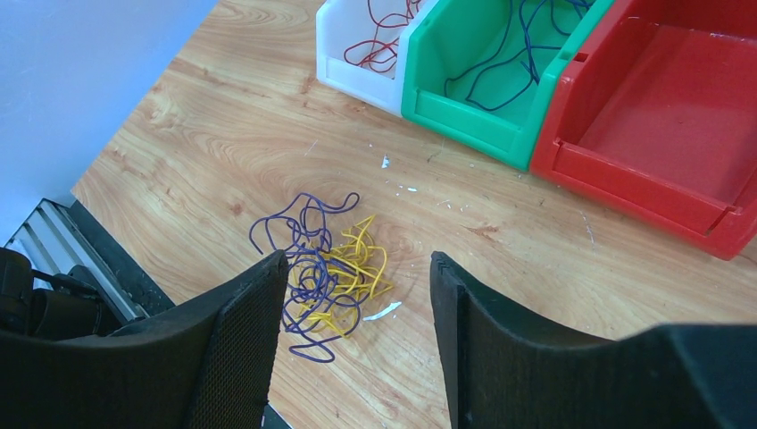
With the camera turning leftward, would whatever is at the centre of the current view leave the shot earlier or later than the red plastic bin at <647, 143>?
later
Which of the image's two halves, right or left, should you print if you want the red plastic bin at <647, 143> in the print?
right
